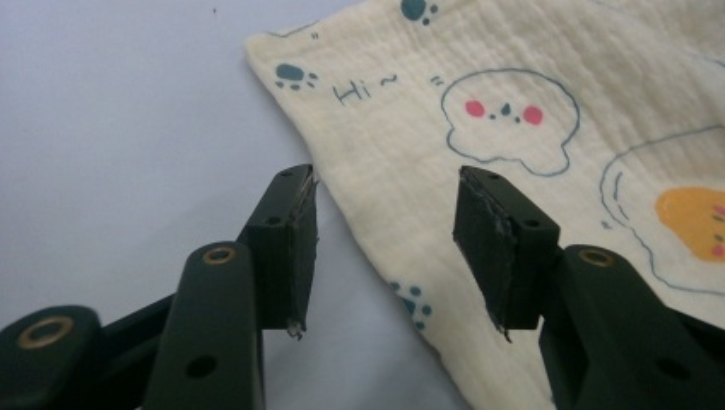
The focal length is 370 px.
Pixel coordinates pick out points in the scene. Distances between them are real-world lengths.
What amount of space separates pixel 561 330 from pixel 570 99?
12.1 cm

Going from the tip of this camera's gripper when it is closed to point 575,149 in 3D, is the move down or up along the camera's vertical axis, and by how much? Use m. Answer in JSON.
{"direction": "up", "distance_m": 0.025}

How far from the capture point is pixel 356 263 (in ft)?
0.420

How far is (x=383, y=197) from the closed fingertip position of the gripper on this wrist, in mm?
26

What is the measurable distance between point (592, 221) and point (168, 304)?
14.1 centimetres

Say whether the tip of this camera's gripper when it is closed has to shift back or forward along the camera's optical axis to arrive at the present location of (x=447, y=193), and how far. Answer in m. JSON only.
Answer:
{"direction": "forward", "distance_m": 0.028}

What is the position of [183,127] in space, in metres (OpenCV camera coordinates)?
(-0.068, -0.030, 0.141)

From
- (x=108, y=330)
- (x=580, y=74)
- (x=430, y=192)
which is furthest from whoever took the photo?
(x=580, y=74)

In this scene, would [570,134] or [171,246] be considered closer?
[171,246]

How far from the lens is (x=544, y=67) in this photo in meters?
0.163

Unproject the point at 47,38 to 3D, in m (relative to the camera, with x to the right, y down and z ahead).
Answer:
(-0.129, -0.068, 0.151)

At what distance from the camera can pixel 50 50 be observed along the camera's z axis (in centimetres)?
14.9

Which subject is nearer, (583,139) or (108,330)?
(108,330)

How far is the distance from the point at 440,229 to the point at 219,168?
0.275ft

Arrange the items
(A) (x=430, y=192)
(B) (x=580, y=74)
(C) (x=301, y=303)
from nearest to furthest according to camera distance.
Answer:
(C) (x=301, y=303) → (A) (x=430, y=192) → (B) (x=580, y=74)

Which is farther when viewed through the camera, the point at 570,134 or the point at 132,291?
the point at 570,134

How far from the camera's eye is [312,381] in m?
0.113

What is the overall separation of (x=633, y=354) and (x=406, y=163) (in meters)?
0.101

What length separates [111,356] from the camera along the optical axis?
0.201 ft

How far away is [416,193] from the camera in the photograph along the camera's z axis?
139 millimetres

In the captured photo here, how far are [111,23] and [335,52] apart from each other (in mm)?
96

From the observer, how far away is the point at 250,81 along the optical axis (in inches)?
5.96

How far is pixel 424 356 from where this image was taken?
11.9 cm

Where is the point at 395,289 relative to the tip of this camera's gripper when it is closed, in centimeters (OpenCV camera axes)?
(0.1, 2.6, 1.4)

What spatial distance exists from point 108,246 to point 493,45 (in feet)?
0.566

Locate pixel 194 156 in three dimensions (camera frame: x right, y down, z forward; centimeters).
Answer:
(-6.2, -1.8, 13.7)

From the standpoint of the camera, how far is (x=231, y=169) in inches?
5.38
